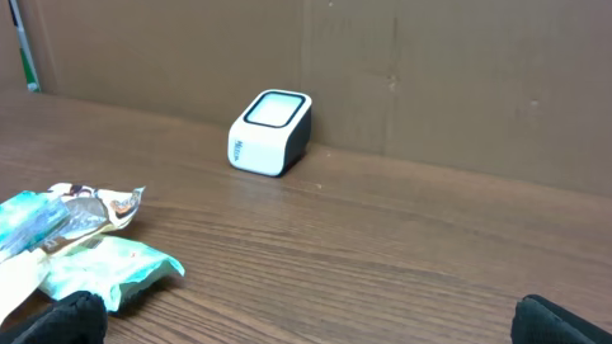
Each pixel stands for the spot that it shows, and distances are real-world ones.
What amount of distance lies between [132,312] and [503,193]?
18.03 inches

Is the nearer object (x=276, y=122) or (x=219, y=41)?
(x=276, y=122)

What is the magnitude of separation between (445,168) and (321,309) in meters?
0.34

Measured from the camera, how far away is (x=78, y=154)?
24.88 inches

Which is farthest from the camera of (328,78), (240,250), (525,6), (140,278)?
(328,78)

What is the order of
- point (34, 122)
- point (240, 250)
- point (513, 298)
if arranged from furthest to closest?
point (34, 122) → point (240, 250) → point (513, 298)

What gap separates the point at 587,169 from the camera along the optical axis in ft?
1.74

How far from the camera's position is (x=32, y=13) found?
894 millimetres

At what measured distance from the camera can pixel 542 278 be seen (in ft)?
1.27

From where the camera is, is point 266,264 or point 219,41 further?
point 219,41

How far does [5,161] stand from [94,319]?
637 mm

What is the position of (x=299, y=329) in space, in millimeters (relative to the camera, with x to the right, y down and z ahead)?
(-5, 126, 331)

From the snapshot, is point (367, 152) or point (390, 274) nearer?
point (390, 274)

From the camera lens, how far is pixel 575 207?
0.51 metres

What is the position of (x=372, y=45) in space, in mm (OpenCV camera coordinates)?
(97, -184, 588)

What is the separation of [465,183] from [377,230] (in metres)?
0.18

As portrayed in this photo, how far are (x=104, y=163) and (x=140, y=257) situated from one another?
0.983 ft

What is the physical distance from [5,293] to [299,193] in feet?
1.02

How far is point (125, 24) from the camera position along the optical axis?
2.579ft

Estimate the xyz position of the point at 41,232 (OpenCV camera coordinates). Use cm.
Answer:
(-23.7, 5.5, 37.5)

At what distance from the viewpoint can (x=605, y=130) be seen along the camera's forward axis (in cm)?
50.3

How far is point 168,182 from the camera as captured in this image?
554mm

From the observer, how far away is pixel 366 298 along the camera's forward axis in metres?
0.36
